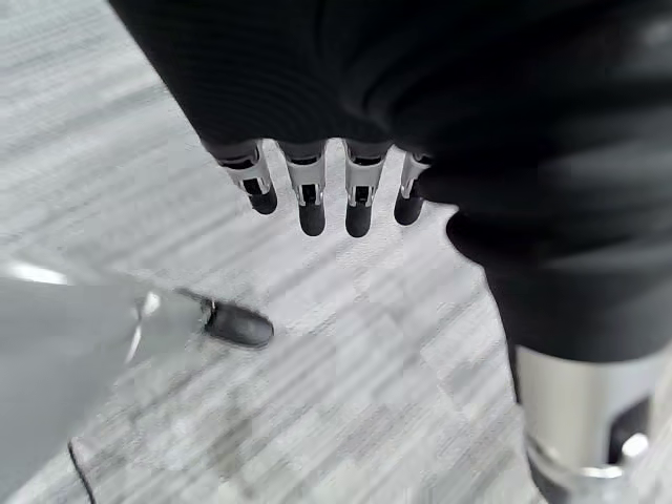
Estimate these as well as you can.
[INFO] true distance the point at (307, 216) to the point at (527, 342): 15 cm
[INFO] depth of the point at (454, 479): 56 cm
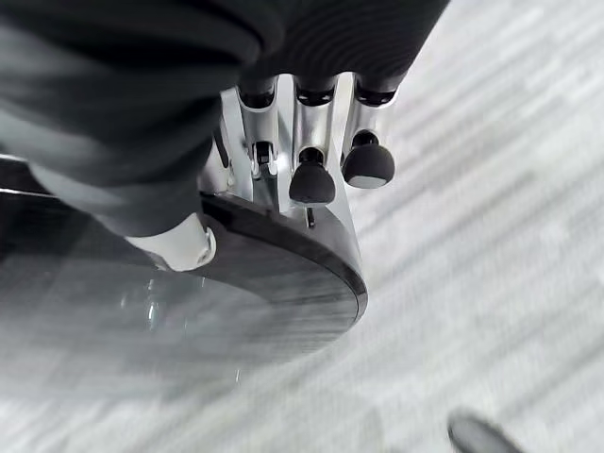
[INFO] true distance the point at (553, 136) to the point at (92, 257): 76 cm
[INFO] depth of the point at (253, 215): 12 cm
